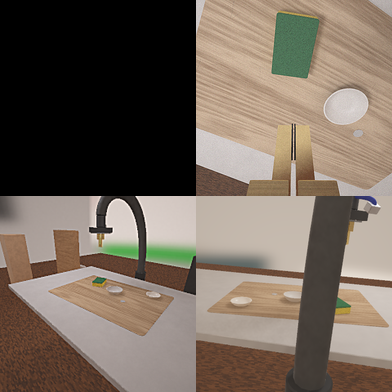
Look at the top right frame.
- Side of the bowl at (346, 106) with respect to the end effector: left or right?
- Right
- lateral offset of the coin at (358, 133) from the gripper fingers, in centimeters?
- Right 17 cm
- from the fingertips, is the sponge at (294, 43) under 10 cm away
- Nope
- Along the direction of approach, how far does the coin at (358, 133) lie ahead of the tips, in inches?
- Approximately 10 in
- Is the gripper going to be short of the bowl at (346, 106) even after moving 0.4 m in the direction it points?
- Nope
